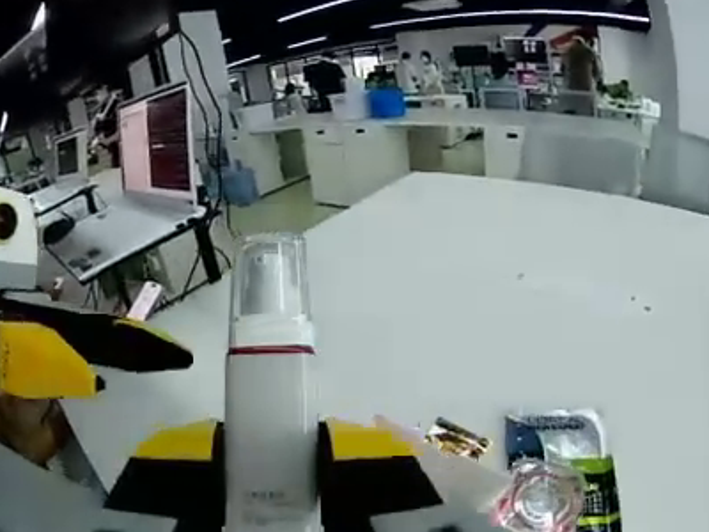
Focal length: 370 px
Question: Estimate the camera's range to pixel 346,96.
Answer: 284.0 centimetres

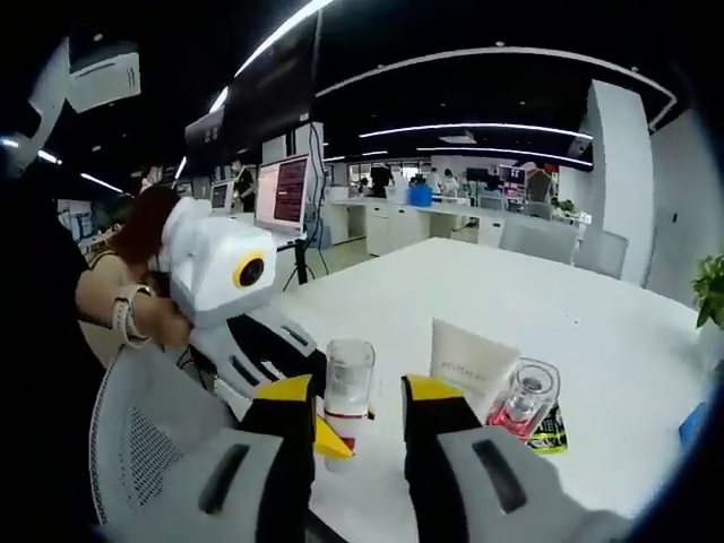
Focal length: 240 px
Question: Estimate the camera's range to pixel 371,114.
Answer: 423.4 centimetres

